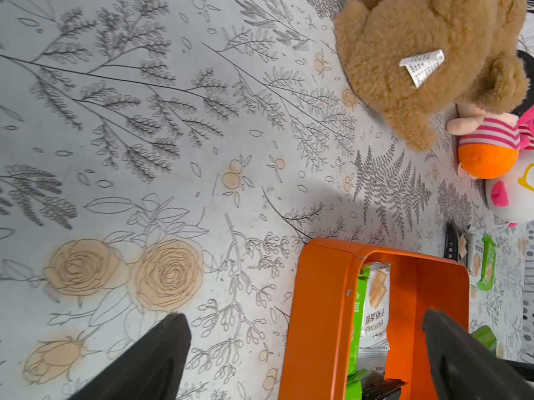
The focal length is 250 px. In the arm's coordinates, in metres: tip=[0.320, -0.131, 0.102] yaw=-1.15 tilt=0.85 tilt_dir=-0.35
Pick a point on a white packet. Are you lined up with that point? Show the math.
White packet: pixel (375, 316)
Spot straight below the gripper: (212, 272)
Gap right in the image ≈ 0.146 m
Gap up in the image ≈ -0.054 m
Image right, in the arm's axes = (cos(yaw), sin(yaw)) = (cos(-1.15), sin(-1.15)) = (0.408, -0.913)
Image up, in the arm's axes = (-sin(yaw), cos(yaw)) = (0.913, 0.408)
Move = gap right * image right + gap up * image up = 0.146 * (0.408, -0.913) + (-0.054) * (0.913, 0.408) = (0.010, -0.155) m
Goal = tip + move = (0.320, -0.131) + (0.010, -0.155) = (0.330, -0.286) m
Distance to move = sqrt(0.010^2 + (-0.155)^2) = 0.155 m
Lined up (within 0.02 m)? 0.155 >= 0.02, so no
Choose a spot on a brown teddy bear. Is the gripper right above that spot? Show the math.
Brown teddy bear: pixel (403, 17)
Spot straight below the gripper: (212, 272)
Gap right in the image ≈ 0.116 m
Gap up in the image ≈ 0.178 m
Image right, in the arm's axes = (cos(yaw), sin(yaw)) = (cos(-1.15), sin(-1.15)) = (0.408, -0.913)
Image up, in the arm's axes = (-sin(yaw), cos(yaw)) = (0.913, 0.408)
Move = gap right * image right + gap up * image up = 0.116 * (0.408, -0.913) + 0.178 * (0.913, 0.408) = (0.210, -0.033) m
Goal = tip + move = (0.320, -0.131) + (0.210, -0.033) = (0.530, -0.164) m
Distance to move = sqrt(0.210^2 + (-0.033)^2) = 0.213 m
Lined up (within 0.02 m)? 0.213 >= 0.02, so no
